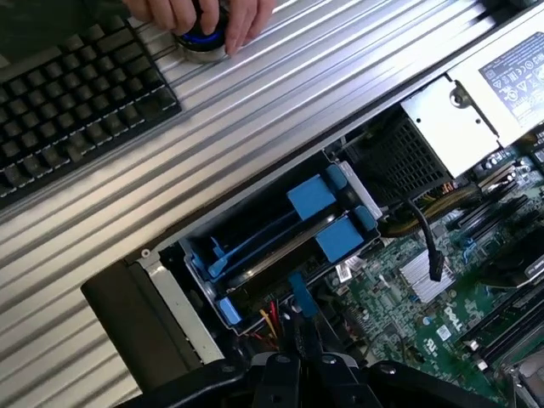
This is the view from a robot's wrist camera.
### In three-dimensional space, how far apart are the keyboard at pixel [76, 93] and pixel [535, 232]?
19.7 in

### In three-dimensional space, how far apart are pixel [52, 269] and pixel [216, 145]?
8.6 in

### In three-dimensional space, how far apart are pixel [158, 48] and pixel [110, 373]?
14.3 in

